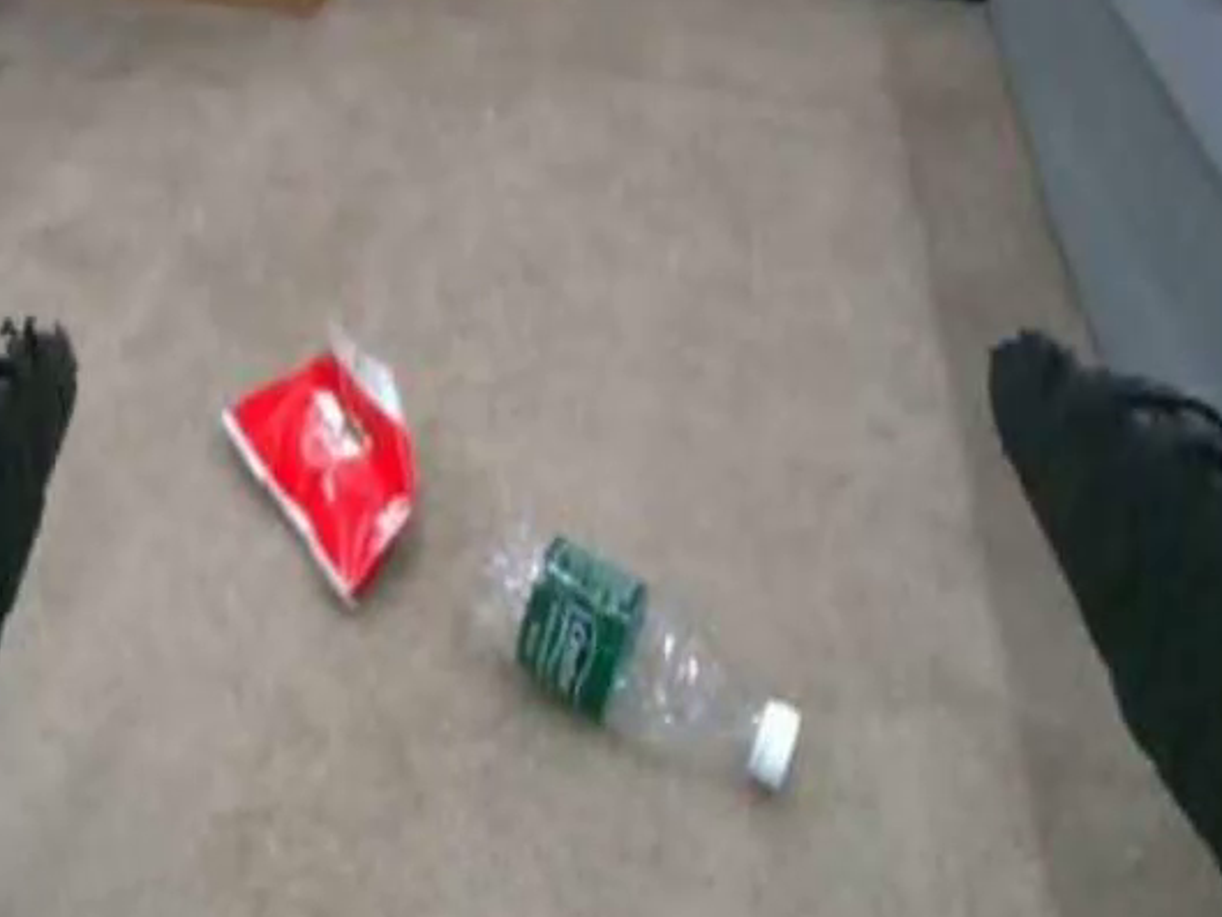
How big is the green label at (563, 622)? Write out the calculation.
Physical size ≈ 5.7 cm
Edges: (527, 606), (630, 652)
Apparent size = sqrt((630 - 527)^2 + (652 - 606)^2) = 113 px
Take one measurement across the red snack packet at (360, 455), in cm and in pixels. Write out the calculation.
Physical size ≈ 8.7 cm
Edges: (283, 509), (405, 425)
Apparent size = sqrt((405 - 283)^2 + (509 - 425)^2) = 148 px
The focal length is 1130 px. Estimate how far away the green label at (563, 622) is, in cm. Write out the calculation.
Distance = focal length * physical size / apparent size = 1130 * 5.7 / 113 = 57.0 cm
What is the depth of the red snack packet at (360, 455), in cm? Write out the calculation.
Distance = focal length * physical size / apparent size = 1130 * 8.7 / 148 = 66.4 cm
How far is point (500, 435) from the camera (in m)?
0.79
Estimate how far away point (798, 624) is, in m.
0.67
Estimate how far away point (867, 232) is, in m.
1.02
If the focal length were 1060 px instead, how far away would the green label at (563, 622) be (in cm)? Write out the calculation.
Distance = focal length * physical size / apparent size = 1060 * 5.7 / 113 = 53.5 cm
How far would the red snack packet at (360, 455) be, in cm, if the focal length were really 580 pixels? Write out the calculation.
Distance = focal length * physical size / apparent size = 580 * 8.7 / 148 = 34.1 cm
